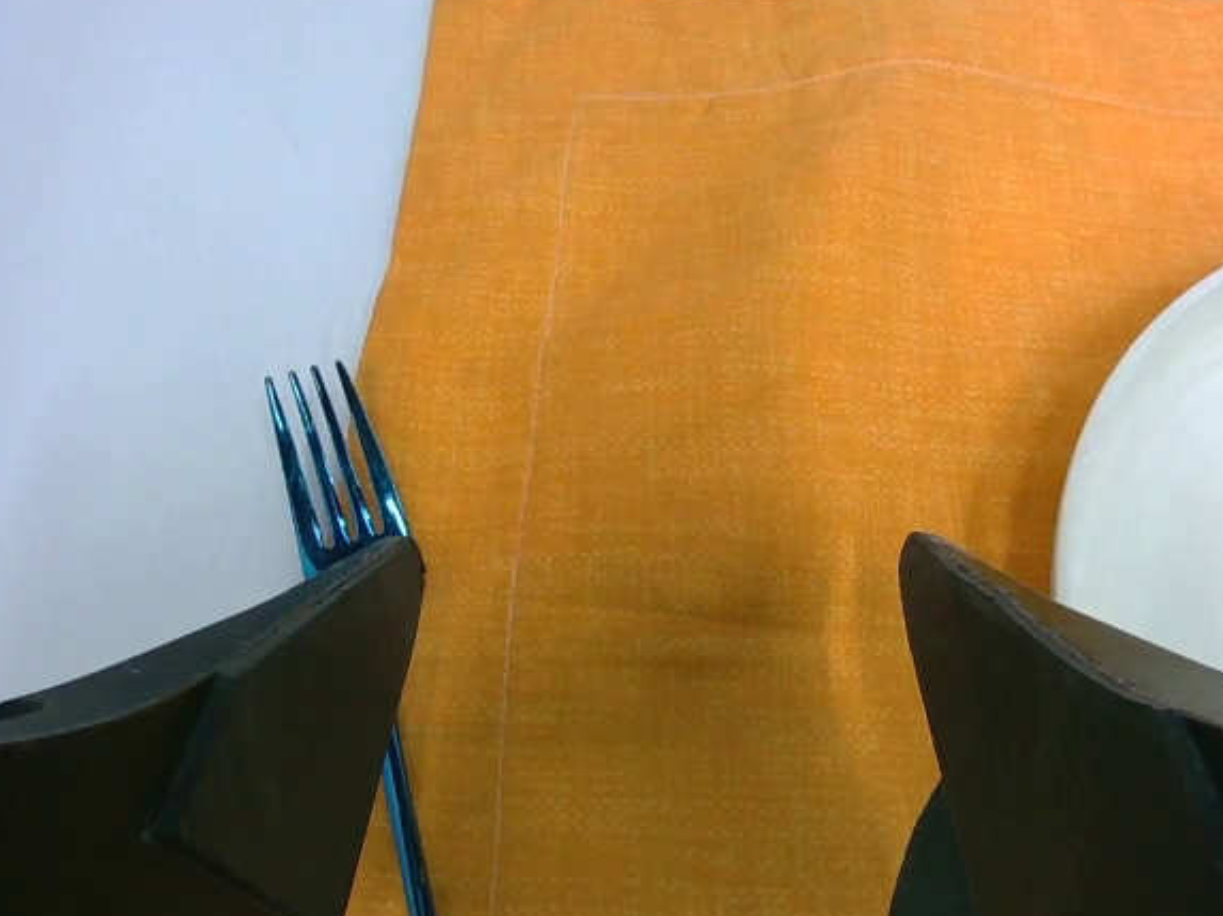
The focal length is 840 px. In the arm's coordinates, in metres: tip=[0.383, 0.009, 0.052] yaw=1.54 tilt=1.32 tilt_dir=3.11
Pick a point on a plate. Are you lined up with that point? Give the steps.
Plate: pixel (1187, 545)
Spot straight below the gripper: (657, 605)
Gap right in the image ≈ 0.114 m
Gap up in the image ≈ 0.012 m
Image right, in the arm's axes = (cos(yaw), sin(yaw)) = (cos(1.54), sin(1.54)) = (0.031, 1.000)
Image up, in the arm's axes = (-sin(yaw), cos(yaw)) = (-1.000, 0.031)
Move = gap right * image right + gap up * image up = 0.114 * (0.031, 1.000) + 0.012 * (-1.000, 0.031) = (-0.008, 0.114) m
Target = tip + move = (0.383, 0.009) + (-0.008, 0.114) = (0.375, 0.123) m
Distance to move = sqrt((-0.008)^2 + 0.114^2) = 0.114 m
Lined up (within 0.02 m)? 0.114 >= 0.02, so no
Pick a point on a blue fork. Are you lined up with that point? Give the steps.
Blue fork: pixel (423, 914)
Spot straight below the gripper: (657, 605)
Gap right in the image ≈ -0.044 m
Gap up in the image ≈ -0.059 m
Image right, in the arm's axes = (cos(yaw), sin(yaw)) = (cos(1.54), sin(1.54)) = (0.031, 1.000)
Image up, in the arm's axes = (-sin(yaw), cos(yaw)) = (-1.000, 0.031)
Move = gap right * image right + gap up * image up = -0.044 * (0.031, 1.000) + (-0.059) * (-1.000, 0.031) = (0.058, -0.046) m
Target = tip + move = (0.383, 0.009) + (0.058, -0.046) = (0.441, -0.037) m
Distance to move = sqrt(0.058^2 + (-0.046)^2) = 0.074 m
Lined up (within 0.02 m)? 0.074 >= 0.02, so no
